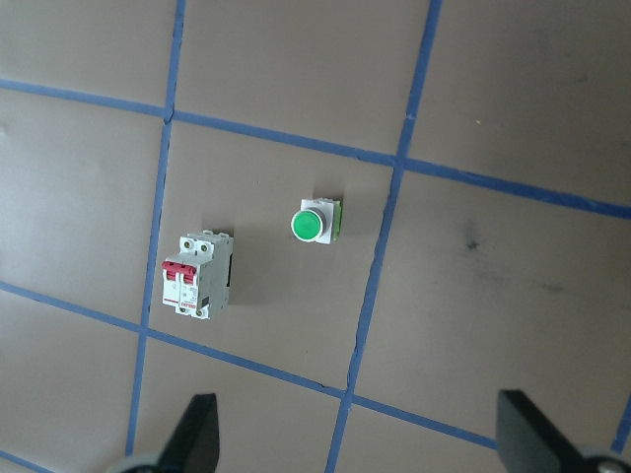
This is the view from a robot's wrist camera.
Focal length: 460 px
Between point (360, 319) and the white circuit breaker seen at (200, 274), what's the distance?
Answer:
~0.157 m
How distant is point (86, 50) from the button seen at (313, 222)?
Answer:
~0.313 m
How far from the camera would you say the white circuit breaker seen at (200, 274) is?
Answer:
~0.411 m
Need depth of point (612, 315) from the camera.
Answer:
~0.385 m
what's the real distance point (317, 390) to point (285, 361)
Answer:
~0.045 m
What's the camera's distance to the button seen at (313, 222)?
Answer:
~0.377 m
